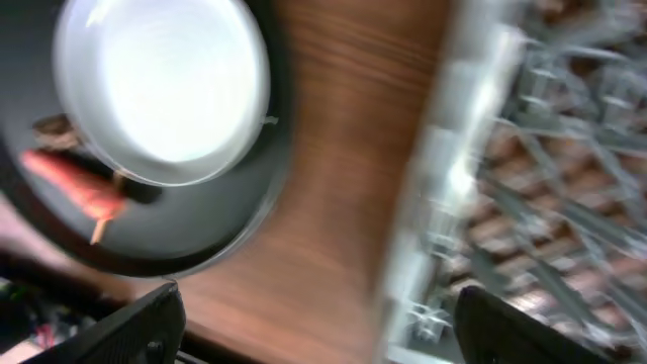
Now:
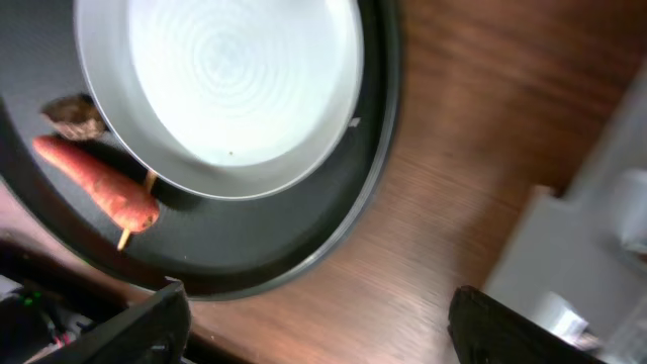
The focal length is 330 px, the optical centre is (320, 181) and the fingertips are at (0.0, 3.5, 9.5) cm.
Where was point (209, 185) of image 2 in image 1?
[165, 176]
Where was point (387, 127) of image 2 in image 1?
[291, 120]
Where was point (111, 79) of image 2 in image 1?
[82, 99]
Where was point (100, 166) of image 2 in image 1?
[76, 168]
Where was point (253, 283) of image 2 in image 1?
[201, 260]
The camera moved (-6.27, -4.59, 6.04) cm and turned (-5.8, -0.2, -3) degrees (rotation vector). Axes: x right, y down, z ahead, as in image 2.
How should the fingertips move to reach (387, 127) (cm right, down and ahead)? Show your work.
Match in image 1: (291, 120)
Lens distortion: small
Corrected for the turn = (291, 120) rotated by (5.8, 0.2, 3) degrees = (296, 83)
Shift in x = 296 - 387 = -91 px
Pixels from centre = 296 - 320 = -24 px
Depth = (focal length * move right - pixels from centre * move ahead) / shift = (330 * (-6.27) - (-24) * 6.04) / (-91) = (-2069.1 - (-144.96)) / (-91) = -1924.14 / (-91) = 21.1 cm
Right of the camera = (x - centre x) * depth / focal length = (387 - 320) * 21.1 / 330 = 4.3 cm
Down from the camera = (y - centre y) * depth / focal length = (127 - 181) * 21.1 / 330 = -3.5 cm
From the fingertips = (right, down, depth) - fingertips = (4.3, -3.5, 21.1) - (0.0, 3.5, 9.5) = (4.3, -7.0, 11.6) cm
Between the fingers? no
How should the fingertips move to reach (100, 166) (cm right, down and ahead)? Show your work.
Match in image 1: (76, 168)
Lens distortion: small
Corrected for the turn = (76, 168) rotated by (5.8, 0.2, 3) degrees = (77, 121)
Shift in y = 121 - 166 = -45 px
Pixels from centre = 121 - 181 = -60 px
Depth = (focal length * move down - pixels from centre * move ahead) / shift = (330 * (-4.59) - (-60) * 6.04) / (-45) = (-1514.7 - (-362.4)) / (-45) = -1152.3 / (-45) = 25.6 cm
Right of the camera ~ -17.3 cm
Down from the camera ~ -1.2 cm
From the fingertips = (right, down, depth) - fingertips = (-17.3, -1.2, 25.6) - (0.0, 3.5, 9.5) = (-17.3, -4.7, 16.1) cm
Between the fingers? no
